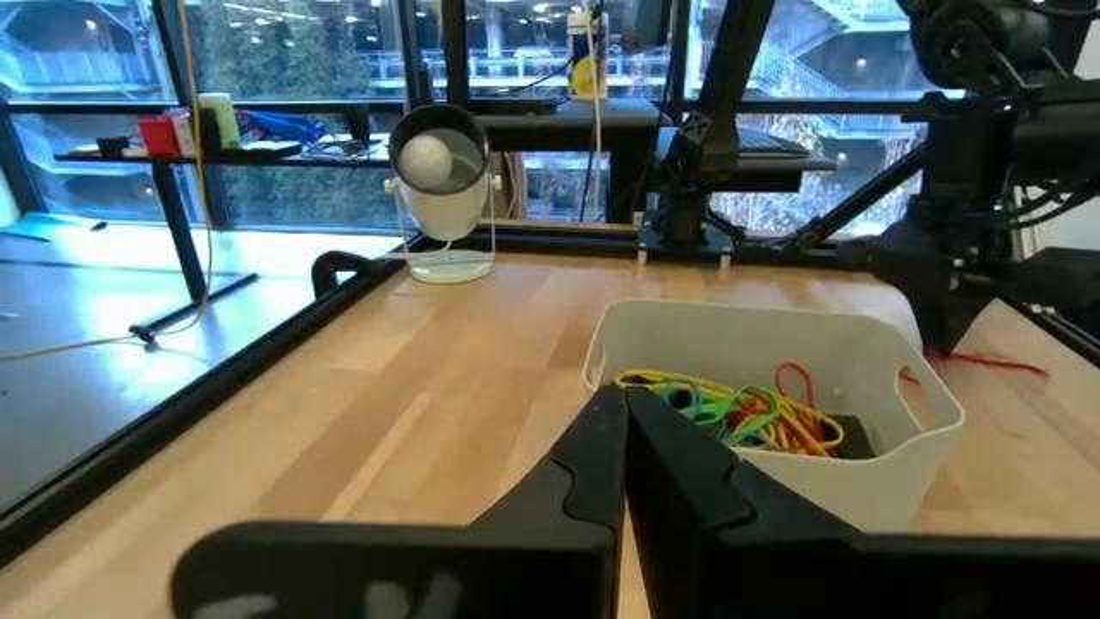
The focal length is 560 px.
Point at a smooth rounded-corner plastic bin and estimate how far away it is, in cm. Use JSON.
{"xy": [719, 343], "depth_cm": 40.7}
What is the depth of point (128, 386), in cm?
231.0
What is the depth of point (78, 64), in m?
3.357
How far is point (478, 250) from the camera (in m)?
0.787
